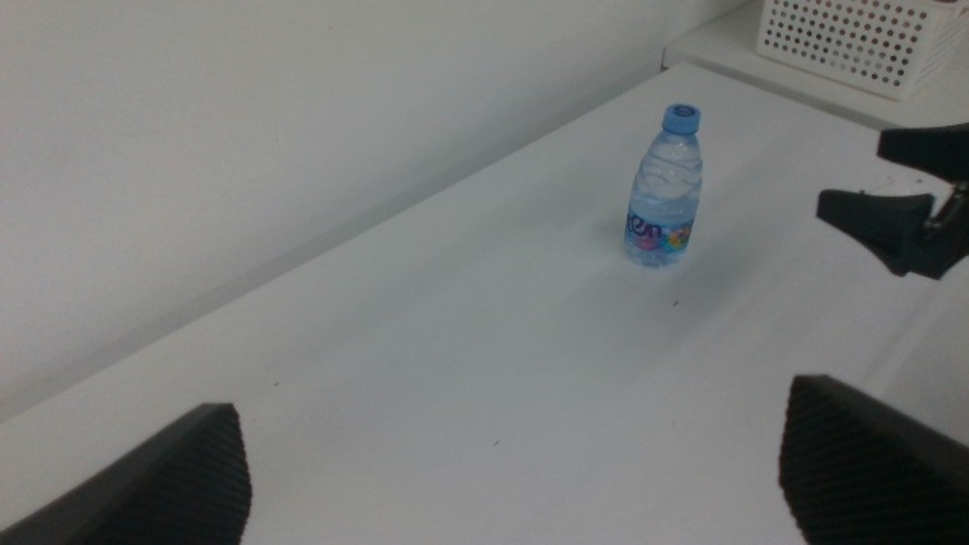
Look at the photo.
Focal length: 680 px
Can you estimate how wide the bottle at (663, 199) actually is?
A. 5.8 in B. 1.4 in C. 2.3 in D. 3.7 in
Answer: C. 2.3 in
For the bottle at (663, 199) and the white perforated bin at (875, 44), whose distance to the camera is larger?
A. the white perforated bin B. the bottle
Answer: A. the white perforated bin
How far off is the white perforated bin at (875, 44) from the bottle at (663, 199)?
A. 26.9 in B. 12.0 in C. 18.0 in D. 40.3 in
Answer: C. 18.0 in
